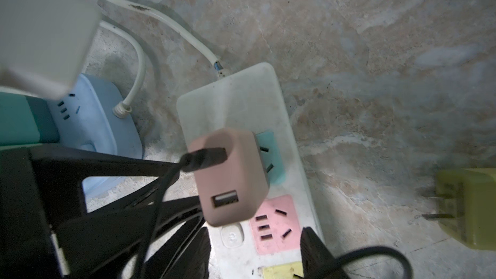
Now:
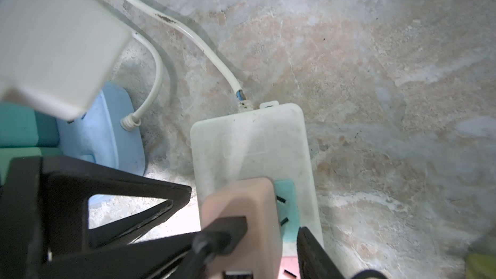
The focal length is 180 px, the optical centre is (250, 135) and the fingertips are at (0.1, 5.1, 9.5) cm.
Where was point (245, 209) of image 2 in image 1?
[223, 142]
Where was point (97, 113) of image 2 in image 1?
[90, 105]
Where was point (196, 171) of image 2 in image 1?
[187, 141]
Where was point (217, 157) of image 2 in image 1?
[203, 123]
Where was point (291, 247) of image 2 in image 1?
[279, 188]
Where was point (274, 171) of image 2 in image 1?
[255, 126]
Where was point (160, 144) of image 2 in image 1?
[153, 127]
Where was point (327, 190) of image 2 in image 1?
[309, 141]
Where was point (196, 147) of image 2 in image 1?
[183, 118]
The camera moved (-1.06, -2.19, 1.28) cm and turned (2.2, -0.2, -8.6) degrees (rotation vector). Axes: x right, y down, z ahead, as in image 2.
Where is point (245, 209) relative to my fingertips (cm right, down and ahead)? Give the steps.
In image 1: (223, 142)
Lens distortion: small
Corrected for the turn = (223, 142) rotated by (-2.2, 0.2, 8.6) degrees = (222, 145)
Parallax in y = 145 - 209 = -64 px
Pixels from centre = 145 - 135 = 10 px
Depth = (focal length × move down - pixels from centre × move ahead) / parallax = (180 × (-2.19) - 10 × 1.28) / (-64) = (-394.2 - 12.8) / (-64) = -407 / (-64) = 6.4 cm
Right of the camera ≈ -0.2 cm
Down from the camera ≈ 2.4 cm
From the fingertips = (right, down, depth) - fingertips = (-0.2, 2.4, 6.4) - (0.1, 5.1, 9.5) = (-0.3, -2.7, -3.1) cm
Between the fingers? no
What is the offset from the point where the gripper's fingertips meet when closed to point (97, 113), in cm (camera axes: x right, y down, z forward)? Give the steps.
In image 1: (90, 105)
Lens distortion: small
Corrected for the turn = (90, 105) rotated by (-2.2, 0.2, 8.6) degrees = (98, 89)
Parallax in y = 89 - 113 = -24 px
Pixels from centre = 89 - 135 = -46 px
Depth = (focal length × move down - pixels from centre × move ahead) / parallax = (180 × (-2.19) - (-46) × 1.28) / (-24) = (-394.2 - (-58.88)) / (-24) = -335.32 / (-24) = 14.0 cm
Right of the camera = (x - centre x) × depth / focal length = (97 - 250) × 14.0 / 180 = -11.9 cm
Down from the camera = (y - centre y) × depth / focal length = (113 - 135) × 14.0 / 180 = -1.7 cm
From the fingertips = (right, down, depth) - fingertips = (-11.9, -1.7, 14.0) - (0.1, 5.1, 9.5) = (-12.0, -6.8, 4.5) cm
Between the fingers? no
